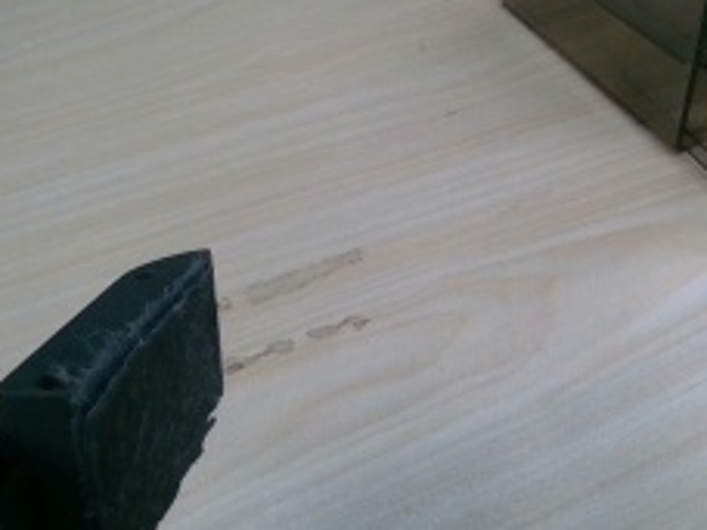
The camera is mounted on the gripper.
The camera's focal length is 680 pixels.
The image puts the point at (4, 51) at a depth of three hundred fifty-five millimetres.
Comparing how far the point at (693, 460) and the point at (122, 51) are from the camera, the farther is the point at (122, 51).
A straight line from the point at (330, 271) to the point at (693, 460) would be one hundred twenty-one millimetres long.
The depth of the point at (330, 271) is two hundred twenty-five millimetres.
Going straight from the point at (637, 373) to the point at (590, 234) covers fifty-four millimetres.
